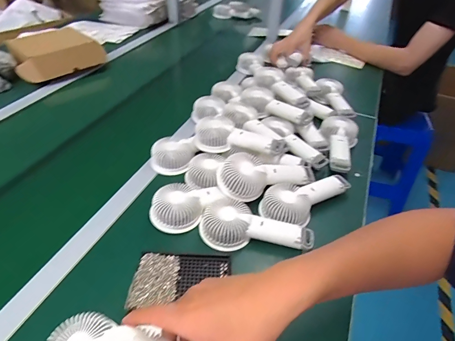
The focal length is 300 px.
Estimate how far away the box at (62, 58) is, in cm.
92.2
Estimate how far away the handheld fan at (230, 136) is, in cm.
61.8
